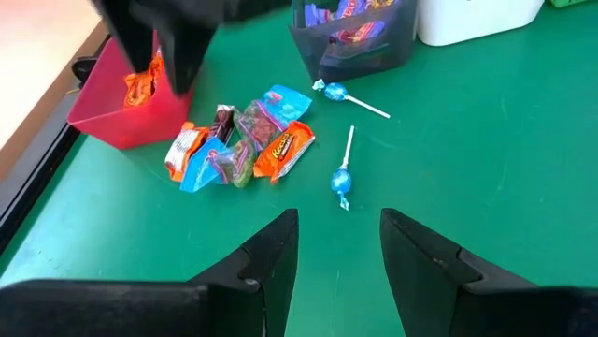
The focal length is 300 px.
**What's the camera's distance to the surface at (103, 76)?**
About 42.4 centimeters

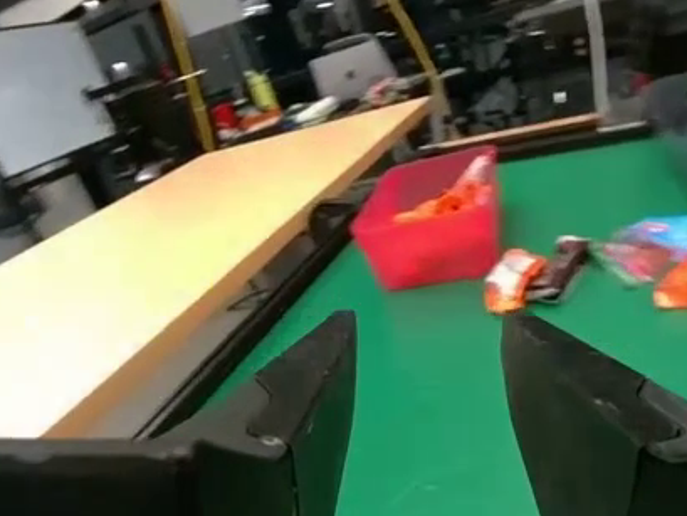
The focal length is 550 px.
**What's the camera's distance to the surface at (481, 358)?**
About 37.4 centimeters

